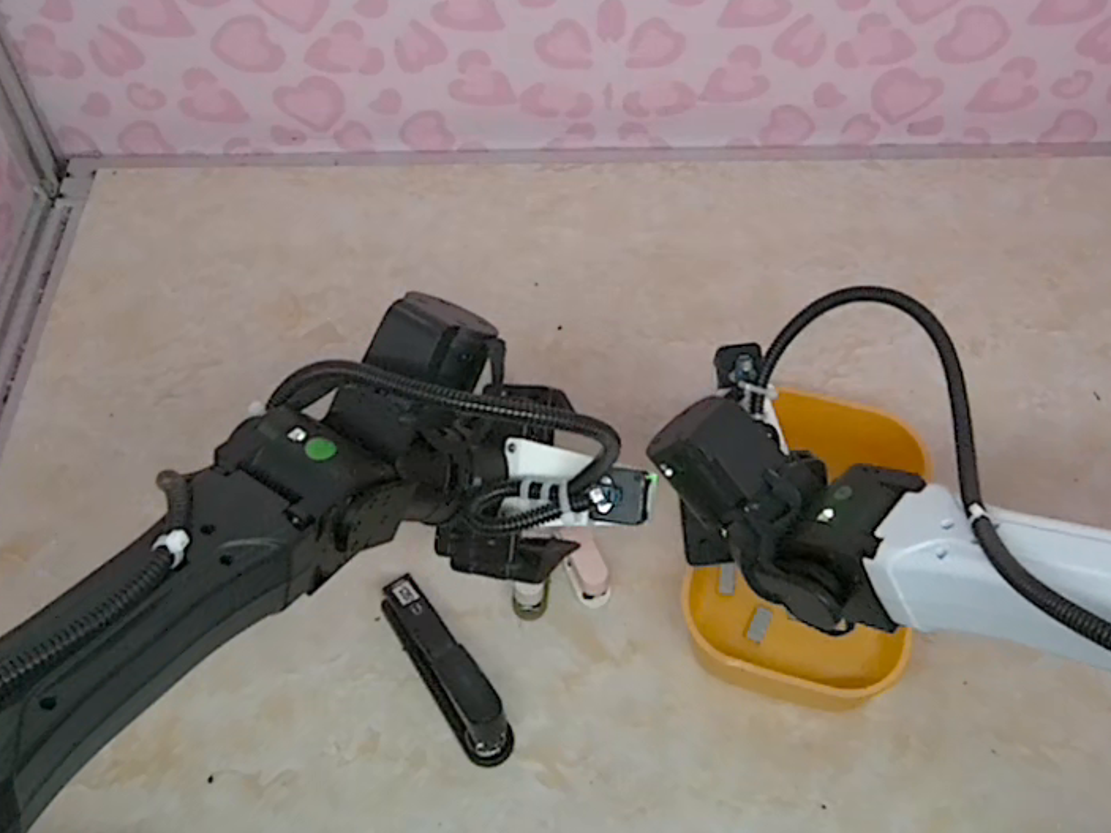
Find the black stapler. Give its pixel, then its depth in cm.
(463, 691), 84.8 cm
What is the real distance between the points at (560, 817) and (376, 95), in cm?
70.1
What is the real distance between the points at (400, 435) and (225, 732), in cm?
39.3
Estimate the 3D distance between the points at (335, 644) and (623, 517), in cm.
35.0
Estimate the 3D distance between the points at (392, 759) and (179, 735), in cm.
15.9
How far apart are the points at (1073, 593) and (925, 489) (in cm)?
11.3
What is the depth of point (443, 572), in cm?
94.4
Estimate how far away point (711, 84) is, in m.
1.209
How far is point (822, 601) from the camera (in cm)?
63.2
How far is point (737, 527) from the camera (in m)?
0.700
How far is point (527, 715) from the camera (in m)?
0.873
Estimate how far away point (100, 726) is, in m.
0.479
